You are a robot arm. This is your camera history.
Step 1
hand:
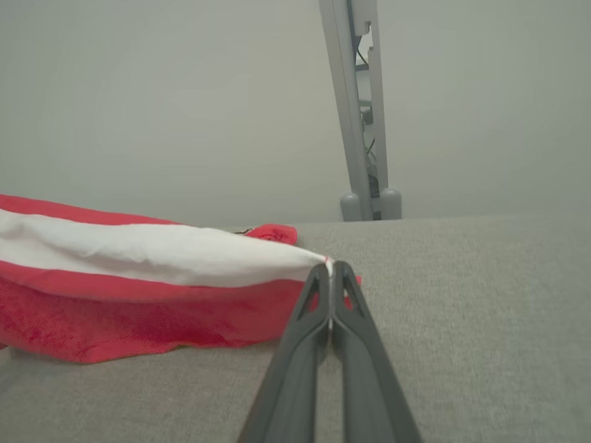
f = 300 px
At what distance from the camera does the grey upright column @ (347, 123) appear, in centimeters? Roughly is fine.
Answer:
52 centimeters.
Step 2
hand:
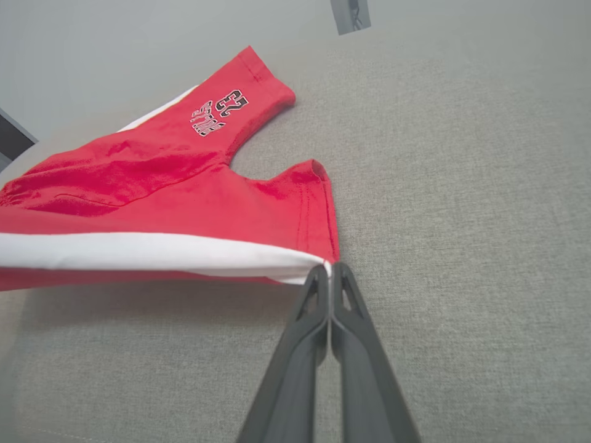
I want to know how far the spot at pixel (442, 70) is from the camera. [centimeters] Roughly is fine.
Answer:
28 centimeters.
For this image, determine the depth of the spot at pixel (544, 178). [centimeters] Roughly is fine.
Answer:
17 centimeters.
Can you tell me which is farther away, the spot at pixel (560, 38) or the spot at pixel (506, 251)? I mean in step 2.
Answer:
The spot at pixel (560, 38).
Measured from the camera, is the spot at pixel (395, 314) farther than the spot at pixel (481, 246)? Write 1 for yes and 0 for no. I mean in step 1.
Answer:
0
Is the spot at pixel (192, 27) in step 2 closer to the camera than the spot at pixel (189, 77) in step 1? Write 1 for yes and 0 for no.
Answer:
0
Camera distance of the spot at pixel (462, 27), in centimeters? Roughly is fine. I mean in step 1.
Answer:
39 centimeters.
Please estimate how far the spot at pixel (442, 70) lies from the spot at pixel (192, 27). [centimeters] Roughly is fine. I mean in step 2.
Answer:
62 centimeters.
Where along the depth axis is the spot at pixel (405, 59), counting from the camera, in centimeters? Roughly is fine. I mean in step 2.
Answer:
31 centimeters.
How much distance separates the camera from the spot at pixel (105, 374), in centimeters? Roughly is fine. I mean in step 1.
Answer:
22 centimeters.
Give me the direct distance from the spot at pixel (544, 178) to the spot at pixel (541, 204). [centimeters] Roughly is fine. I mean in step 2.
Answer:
2 centimeters.
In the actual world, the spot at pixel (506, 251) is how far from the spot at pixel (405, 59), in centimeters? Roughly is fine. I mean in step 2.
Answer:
25 centimeters.
